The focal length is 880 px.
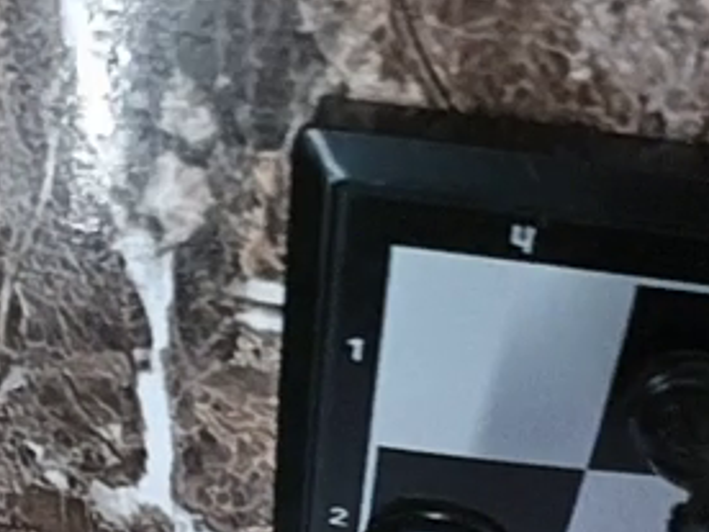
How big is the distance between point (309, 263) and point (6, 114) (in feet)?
0.18

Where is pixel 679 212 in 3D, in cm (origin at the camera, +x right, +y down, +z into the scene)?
(4.2, -0.7, 10.7)

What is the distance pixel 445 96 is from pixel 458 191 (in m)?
0.02

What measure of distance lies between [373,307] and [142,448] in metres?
0.06

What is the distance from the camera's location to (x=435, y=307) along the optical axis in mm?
117

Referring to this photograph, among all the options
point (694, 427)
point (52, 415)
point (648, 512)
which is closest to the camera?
point (694, 427)

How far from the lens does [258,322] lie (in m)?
0.14

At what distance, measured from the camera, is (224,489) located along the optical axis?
0.16 metres

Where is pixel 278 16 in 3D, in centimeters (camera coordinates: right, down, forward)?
(-1.1, -3.4, 11.8)

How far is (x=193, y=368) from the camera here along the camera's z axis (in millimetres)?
146

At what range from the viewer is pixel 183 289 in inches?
5.48

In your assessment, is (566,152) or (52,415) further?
(52,415)

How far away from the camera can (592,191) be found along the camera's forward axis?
0.11 m

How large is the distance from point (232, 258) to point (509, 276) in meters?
0.04

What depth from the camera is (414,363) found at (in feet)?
0.40

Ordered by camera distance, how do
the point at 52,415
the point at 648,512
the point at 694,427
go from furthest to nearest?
the point at 52,415, the point at 648,512, the point at 694,427

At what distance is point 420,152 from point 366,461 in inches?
1.91

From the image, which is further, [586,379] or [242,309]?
[242,309]

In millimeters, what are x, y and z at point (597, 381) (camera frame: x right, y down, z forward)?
(34, 16, 119)

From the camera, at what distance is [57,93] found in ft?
0.42

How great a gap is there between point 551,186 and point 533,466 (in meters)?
0.04

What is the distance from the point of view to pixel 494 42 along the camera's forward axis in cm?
11.7

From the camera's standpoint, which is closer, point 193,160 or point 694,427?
point 694,427
